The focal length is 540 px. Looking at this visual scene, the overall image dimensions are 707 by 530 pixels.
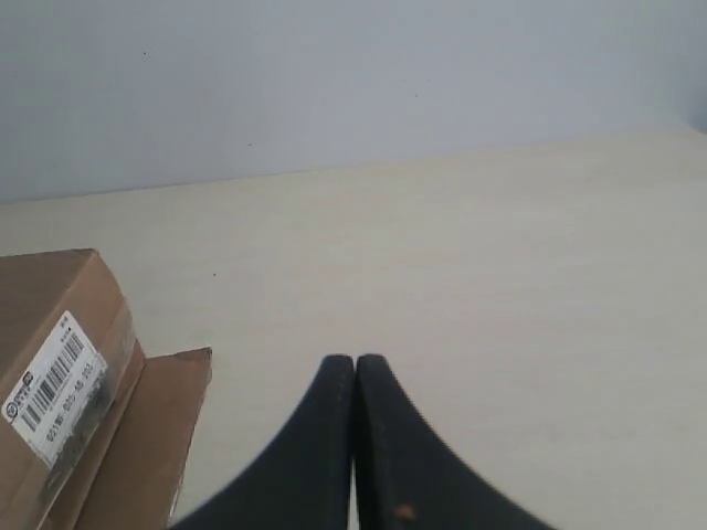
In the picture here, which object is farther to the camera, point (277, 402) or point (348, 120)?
point (348, 120)

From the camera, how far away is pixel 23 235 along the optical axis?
62.8 cm

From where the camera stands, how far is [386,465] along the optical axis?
7.5cm

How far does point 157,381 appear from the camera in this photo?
15.50 inches

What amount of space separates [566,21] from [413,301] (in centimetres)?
39.7

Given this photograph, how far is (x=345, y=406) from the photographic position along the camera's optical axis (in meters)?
0.092

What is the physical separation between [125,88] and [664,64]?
0.647 meters

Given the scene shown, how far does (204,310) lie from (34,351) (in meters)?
0.193

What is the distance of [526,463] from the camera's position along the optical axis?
12.62 inches

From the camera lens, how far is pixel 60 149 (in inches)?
26.97

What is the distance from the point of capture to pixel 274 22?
61.4cm

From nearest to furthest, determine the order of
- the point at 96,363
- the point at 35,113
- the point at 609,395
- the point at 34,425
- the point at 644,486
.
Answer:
the point at 34,425 < the point at 644,486 < the point at 96,363 < the point at 609,395 < the point at 35,113

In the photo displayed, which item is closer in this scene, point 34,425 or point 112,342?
point 34,425

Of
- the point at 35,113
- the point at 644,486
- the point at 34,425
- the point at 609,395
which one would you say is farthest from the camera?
the point at 35,113

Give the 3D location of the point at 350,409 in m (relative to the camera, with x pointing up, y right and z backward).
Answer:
(-0.028, 0.000, -0.093)

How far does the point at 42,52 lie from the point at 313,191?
0.340 metres

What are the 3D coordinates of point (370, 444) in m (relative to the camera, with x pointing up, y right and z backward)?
(-0.030, 0.003, -0.083)

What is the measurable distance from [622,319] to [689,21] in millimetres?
427

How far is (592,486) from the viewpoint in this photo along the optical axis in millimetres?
305

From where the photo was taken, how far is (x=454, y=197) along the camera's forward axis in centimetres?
61.7

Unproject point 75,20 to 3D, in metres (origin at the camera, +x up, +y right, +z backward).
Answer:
(0.246, -0.303, -0.603)

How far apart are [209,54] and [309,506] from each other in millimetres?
638

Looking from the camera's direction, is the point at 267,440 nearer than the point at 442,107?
Yes
